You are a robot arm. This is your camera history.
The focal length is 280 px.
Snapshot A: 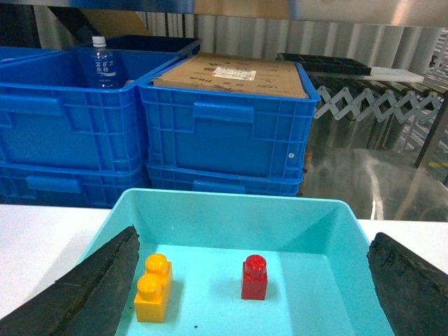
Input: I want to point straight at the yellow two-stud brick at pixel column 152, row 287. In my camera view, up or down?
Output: down
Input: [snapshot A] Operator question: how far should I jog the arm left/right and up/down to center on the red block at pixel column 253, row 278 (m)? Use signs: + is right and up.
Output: 0.021, -0.216
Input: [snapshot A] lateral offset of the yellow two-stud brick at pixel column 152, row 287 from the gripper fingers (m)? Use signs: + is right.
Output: -0.092
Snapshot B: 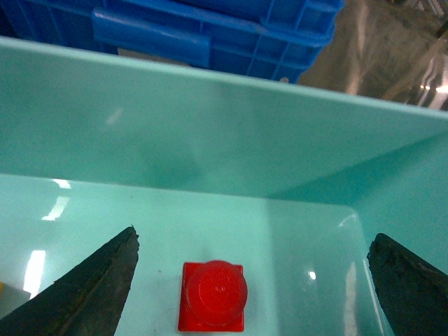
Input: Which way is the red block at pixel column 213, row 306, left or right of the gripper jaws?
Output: left
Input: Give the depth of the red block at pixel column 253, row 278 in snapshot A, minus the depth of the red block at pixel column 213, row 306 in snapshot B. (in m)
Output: 0.236
